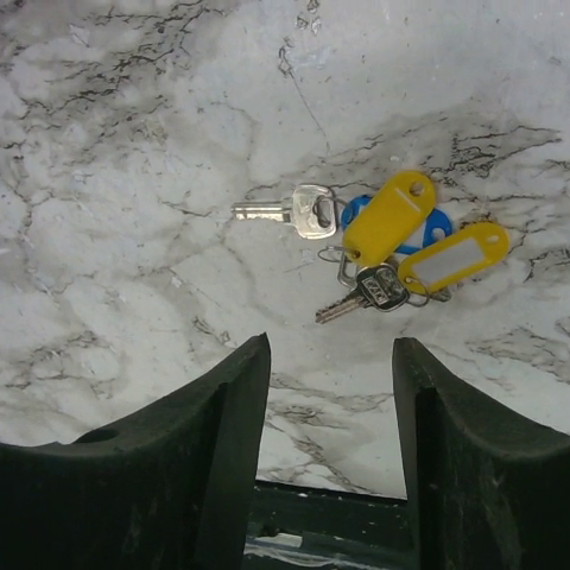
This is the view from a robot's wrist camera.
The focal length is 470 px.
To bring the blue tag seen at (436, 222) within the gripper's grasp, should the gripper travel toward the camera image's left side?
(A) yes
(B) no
B

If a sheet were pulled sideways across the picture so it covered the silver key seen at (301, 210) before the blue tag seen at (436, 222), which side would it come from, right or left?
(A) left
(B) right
A

